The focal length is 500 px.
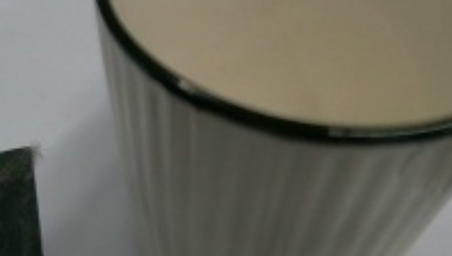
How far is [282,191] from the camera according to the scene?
0.291 feet

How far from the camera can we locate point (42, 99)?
0.20 m

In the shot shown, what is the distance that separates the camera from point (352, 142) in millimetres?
78

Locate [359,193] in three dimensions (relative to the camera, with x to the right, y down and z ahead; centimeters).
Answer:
(2.4, 1.2, 8.9)

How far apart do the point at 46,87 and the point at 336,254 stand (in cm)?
14.7

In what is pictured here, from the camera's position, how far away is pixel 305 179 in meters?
0.09

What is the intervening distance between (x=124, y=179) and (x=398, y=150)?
11.8cm

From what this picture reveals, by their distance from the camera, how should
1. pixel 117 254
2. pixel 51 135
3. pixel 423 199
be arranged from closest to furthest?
1. pixel 423 199
2. pixel 117 254
3. pixel 51 135

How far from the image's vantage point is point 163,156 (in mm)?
97

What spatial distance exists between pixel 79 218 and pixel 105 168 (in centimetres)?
2.2

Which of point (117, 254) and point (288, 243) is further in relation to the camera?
point (117, 254)

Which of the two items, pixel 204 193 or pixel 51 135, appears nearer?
pixel 204 193

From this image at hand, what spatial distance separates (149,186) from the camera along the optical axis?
0.363 feet

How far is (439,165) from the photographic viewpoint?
0.295ft

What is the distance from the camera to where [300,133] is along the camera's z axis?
0.08 metres

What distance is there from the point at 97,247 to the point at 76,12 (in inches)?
4.98

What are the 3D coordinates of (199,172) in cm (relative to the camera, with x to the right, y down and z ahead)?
(-0.5, 0.8, 9.3)

